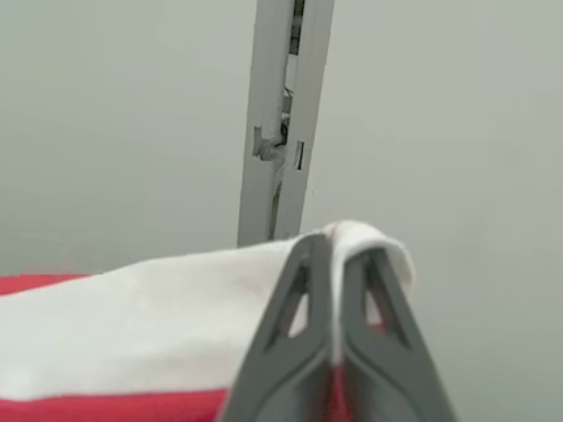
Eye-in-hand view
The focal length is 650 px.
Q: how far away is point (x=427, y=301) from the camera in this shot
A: approximately 75.6 centimetres
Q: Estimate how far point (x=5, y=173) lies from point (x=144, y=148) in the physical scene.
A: approximately 22.3 centimetres
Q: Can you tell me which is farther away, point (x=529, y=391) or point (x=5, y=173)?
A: point (x=5, y=173)
